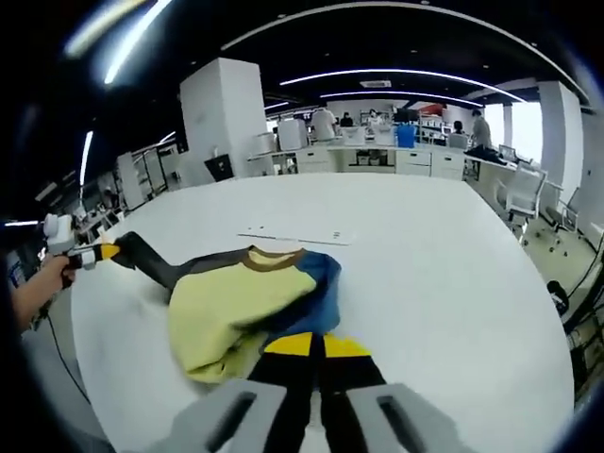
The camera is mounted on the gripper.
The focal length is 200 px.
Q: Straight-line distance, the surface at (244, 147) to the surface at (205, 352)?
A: Taking depth into account, the surface at (244, 147) and the surface at (205, 352) are 9.7 ft apart.
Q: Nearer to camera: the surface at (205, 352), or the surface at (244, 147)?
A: Of the surface at (205, 352) and the surface at (244, 147), the lower depth value goes to the surface at (205, 352).
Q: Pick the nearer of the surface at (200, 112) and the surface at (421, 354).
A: Depth-wise, of the surface at (200, 112) and the surface at (421, 354), the nearer is the surface at (421, 354).
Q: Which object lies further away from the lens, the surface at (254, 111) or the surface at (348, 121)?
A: In this photo, of the surface at (254, 111) and the surface at (348, 121), the more distant one is the surface at (348, 121).
